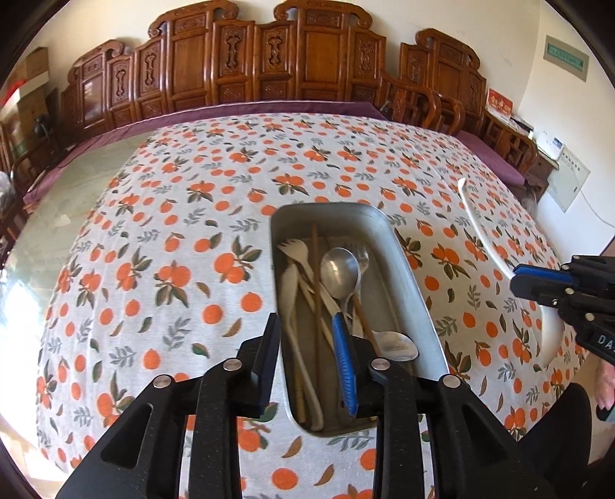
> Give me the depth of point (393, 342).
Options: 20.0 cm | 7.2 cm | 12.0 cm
20.0 cm
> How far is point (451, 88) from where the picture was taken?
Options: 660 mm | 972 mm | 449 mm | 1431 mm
972 mm
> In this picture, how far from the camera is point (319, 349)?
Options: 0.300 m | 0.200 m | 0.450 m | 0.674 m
0.200 m
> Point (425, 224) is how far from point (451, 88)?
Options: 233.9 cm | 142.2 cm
142.2 cm
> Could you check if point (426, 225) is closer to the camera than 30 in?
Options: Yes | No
Yes
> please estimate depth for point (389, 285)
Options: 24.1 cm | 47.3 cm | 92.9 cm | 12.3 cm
24.1 cm
